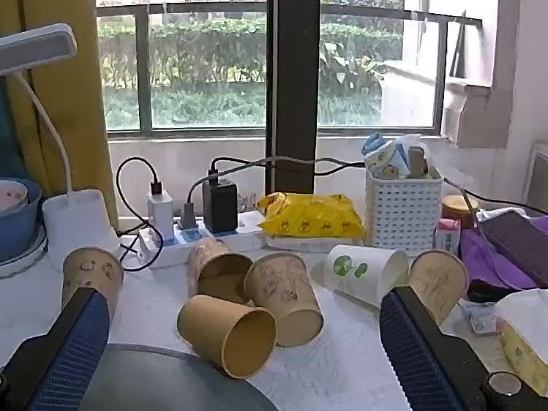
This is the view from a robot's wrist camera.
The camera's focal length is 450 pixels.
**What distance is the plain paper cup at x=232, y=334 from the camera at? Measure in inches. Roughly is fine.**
16 inches or so.

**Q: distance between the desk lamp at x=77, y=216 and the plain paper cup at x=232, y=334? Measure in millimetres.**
Just about 305 millimetres.

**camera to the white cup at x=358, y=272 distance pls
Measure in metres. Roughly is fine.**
About 0.47 metres.

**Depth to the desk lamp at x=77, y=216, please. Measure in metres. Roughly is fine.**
0.59 metres.

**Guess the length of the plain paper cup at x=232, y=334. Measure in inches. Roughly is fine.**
Around 4 inches long.

